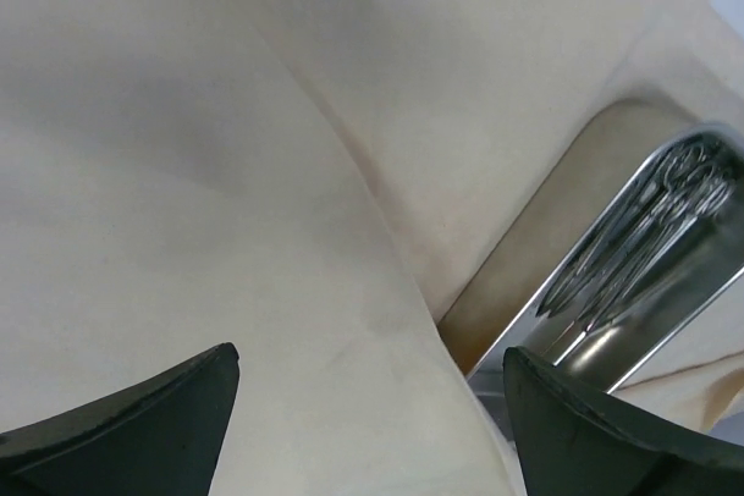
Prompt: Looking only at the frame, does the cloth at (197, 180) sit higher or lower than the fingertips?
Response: Higher

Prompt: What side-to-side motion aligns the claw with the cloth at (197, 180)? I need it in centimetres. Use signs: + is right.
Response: -6.8

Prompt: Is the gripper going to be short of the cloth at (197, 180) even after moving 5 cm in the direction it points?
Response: Yes

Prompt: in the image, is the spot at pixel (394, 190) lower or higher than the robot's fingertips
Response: Higher

